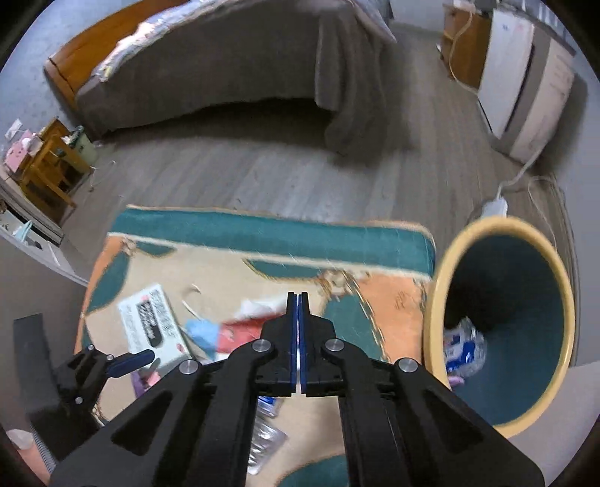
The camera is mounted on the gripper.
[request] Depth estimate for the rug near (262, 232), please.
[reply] 26.3 cm
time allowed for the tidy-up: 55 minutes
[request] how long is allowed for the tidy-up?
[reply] 55 minutes
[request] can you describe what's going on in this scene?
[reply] it's a bedroom seen from above, with black gripper jaws reaching in from the bottom of the view. a patterned mat has a small box and some other bits scattered on it, and there's an open bin off to the right. a bed stands at the back of the room.
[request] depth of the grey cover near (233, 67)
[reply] 52.5 cm
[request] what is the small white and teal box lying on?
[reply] the patterned mat
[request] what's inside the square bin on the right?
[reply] the bin is round, not square; it has clear plastic with a blue label in it
